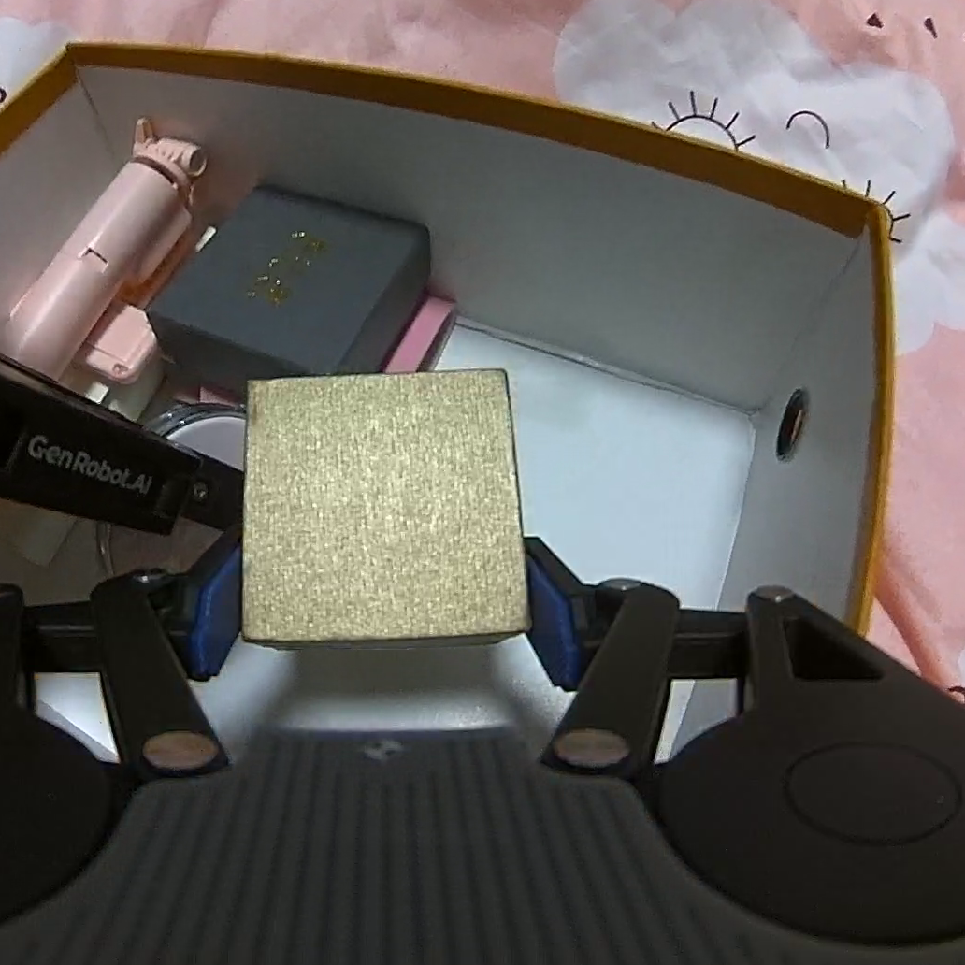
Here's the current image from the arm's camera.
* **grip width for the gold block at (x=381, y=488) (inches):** 2.0
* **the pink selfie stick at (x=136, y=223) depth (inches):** 9.6
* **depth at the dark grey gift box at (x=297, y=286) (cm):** 23.5
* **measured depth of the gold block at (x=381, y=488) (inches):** 5.2
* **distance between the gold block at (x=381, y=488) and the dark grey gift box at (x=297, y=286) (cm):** 11.9
